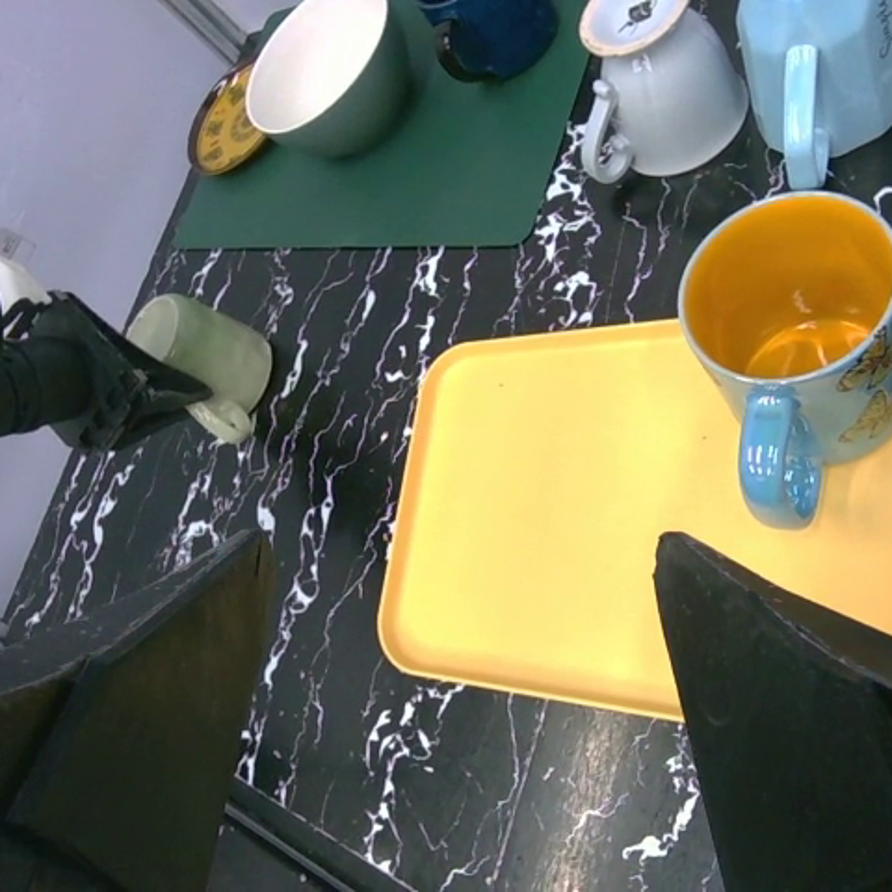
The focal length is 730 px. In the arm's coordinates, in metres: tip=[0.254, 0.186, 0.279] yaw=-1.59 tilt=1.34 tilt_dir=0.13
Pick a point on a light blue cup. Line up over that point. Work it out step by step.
Light blue cup: at (827, 64)
Spot straight below the gripper: (753, 680)
Error right in the picture: about 0.099 m
Error up in the picture: about 0.281 m
Picture right, in the arm's axes = (cos(yaw), sin(yaw)) = (cos(-1.59), sin(-1.59)) = (-0.019, -1.000)
Picture up, in the arm's axes = (-sin(yaw), cos(yaw)) = (1.000, -0.019)
Move = error right * picture right + error up * picture up = 0.099 * (-0.019, -1.000) + 0.281 * (1.000, -0.019) = (0.279, -0.104) m
New position = tip + move = (0.254, 0.186) + (0.279, -0.104) = (0.533, 0.082) m
Distance to move = sqrt(0.279^2 + (-0.104)^2) = 0.298 m
Lined up to begin with (within 0.02 m)? 0.298 >= 0.02, so no
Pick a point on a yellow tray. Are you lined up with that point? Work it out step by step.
Yellow tray: at (564, 446)
Spot straight below the gripper: (753, 680)
Error right in the picture: about -0.088 m
Error up in the picture: about 0.143 m
Picture right, in the arm's axes = (cos(yaw), sin(yaw)) = (cos(-1.59), sin(-1.59)) = (-0.019, -1.000)
Picture up, in the arm's axes = (-sin(yaw), cos(yaw)) = (1.000, -0.019)
Move = error right * picture right + error up * picture up = -0.088 * (-0.019, -1.000) + 0.143 * (1.000, -0.019) = (0.145, 0.085) m
New position = tip + move = (0.254, 0.186) + (0.145, 0.085) = (0.399, 0.271) m
Distance to move = sqrt(0.145^2 + 0.085^2) = 0.168 m
Lined up (within 0.02 m)? 0.168 >= 0.02, so no
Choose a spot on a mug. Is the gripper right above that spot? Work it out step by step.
Mug: at (794, 314)
Spot straight below the gripper: (753, 680)
Error right in the picture: about 0.056 m
Error up in the picture: about 0.173 m
Picture right, in the arm's axes = (cos(yaw), sin(yaw)) = (cos(-1.59), sin(-1.59)) = (-0.019, -1.000)
Picture up, in the arm's axes = (-sin(yaw), cos(yaw)) = (1.000, -0.019)
Move = error right * picture right + error up * picture up = 0.056 * (-0.019, -1.000) + 0.173 * (1.000, -0.019) = (0.172, -0.059) m
New position = tip + move = (0.254, 0.186) + (0.172, -0.059) = (0.426, 0.127) m
Distance to move = sqrt(0.172^2 + (-0.059)^2) = 0.182 m
Lined up (within 0.02 m)? 0.182 >= 0.02, so no
